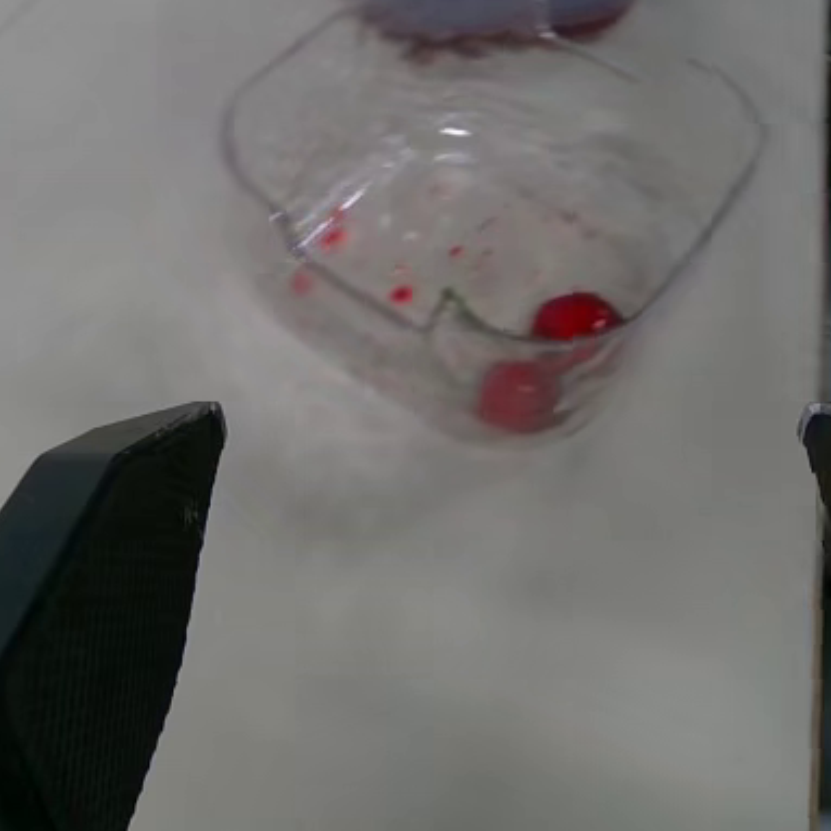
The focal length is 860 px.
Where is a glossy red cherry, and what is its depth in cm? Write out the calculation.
Position in the image: (580, 313)
Edges: (532, 323), (616, 308)
Size in pixels = sqrt((616 - 532)^2 + (323 - 308)^2) = 85 px
True size ≈ 3.0 cm
Depth = focal length * true size / size in pixels = 860 * 3.0 / 85 = 30.4 cm
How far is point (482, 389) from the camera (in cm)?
30.7
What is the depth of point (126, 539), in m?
0.073
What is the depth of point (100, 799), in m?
0.067
